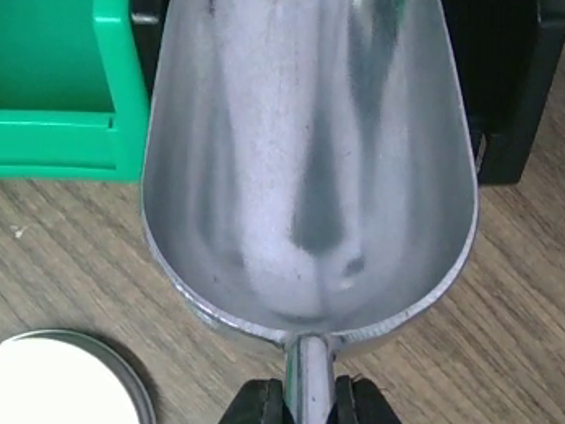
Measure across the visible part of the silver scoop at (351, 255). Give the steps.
True size ~ 5.2 cm
Opposite edges: (155, 255), (466, 255)
Apparent size = 466 - 155 = 311 px
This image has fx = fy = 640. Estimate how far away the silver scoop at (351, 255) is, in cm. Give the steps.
Distance = focal length * true size / apparent size = 640 * 5.2 / 311 = 10.7 cm
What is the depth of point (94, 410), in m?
0.234
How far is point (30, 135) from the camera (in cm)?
20.2
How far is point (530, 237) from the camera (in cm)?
24.0
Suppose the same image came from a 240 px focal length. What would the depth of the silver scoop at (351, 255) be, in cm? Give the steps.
Distance = focal length * true size / apparent size = 240 * 5.2 / 311 = 4.0 cm
